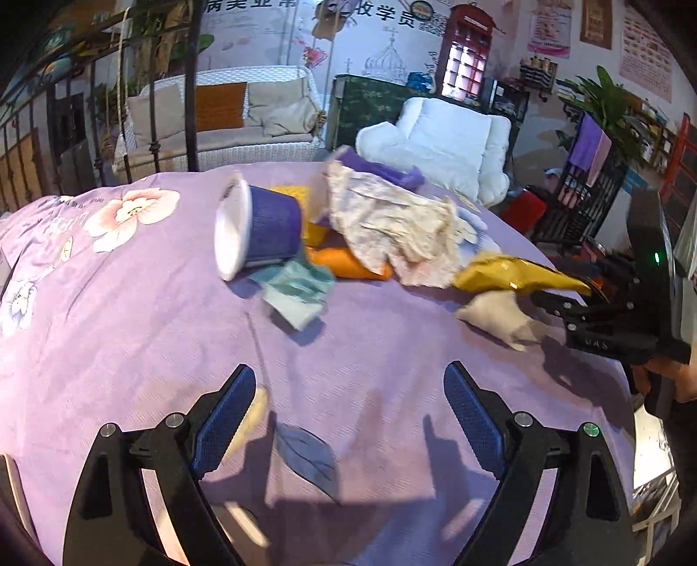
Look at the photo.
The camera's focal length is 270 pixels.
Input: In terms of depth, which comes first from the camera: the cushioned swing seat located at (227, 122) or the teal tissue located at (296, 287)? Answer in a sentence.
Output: The cushioned swing seat located at (227, 122) and the teal tissue located at (296, 287) differ in depth, and the closer of them is the teal tissue.
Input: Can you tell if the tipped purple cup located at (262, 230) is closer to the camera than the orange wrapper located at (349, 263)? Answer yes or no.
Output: Yes.
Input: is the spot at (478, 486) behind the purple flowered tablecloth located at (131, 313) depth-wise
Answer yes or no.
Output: No.
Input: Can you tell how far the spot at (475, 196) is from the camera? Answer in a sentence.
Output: Measured from the camera, the spot at (475, 196) is 104.9 cm away.
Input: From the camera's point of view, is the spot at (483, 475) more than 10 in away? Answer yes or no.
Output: No.
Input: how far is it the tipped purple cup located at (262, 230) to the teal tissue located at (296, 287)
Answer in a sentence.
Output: From the tipped purple cup located at (262, 230) to the teal tissue located at (296, 287) it is 5.1 cm.
